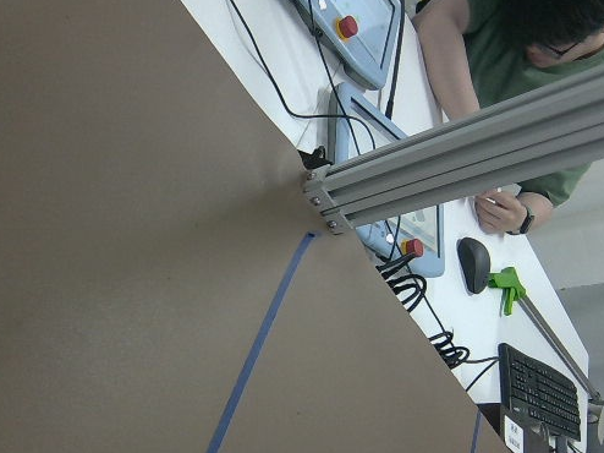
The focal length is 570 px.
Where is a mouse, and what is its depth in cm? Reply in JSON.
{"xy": [473, 254], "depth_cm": 105.4}
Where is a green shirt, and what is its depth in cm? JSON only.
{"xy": [503, 74], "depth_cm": 123.9}
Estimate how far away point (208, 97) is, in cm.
49.0
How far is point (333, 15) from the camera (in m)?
0.820
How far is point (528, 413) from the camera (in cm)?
113.1
